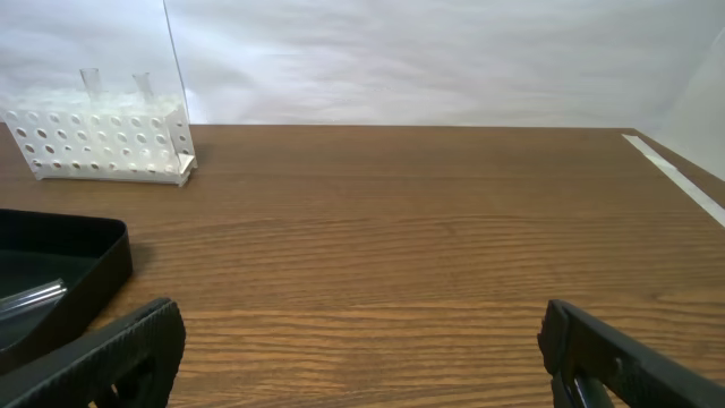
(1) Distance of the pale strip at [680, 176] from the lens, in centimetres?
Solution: About 53.2 cm
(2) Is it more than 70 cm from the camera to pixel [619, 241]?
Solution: No
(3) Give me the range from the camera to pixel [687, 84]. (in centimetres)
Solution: About 63.0 cm
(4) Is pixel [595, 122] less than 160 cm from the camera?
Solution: Yes
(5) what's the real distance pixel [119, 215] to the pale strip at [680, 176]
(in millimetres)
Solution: About 736 mm
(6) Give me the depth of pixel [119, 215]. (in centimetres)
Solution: About 39.1 cm
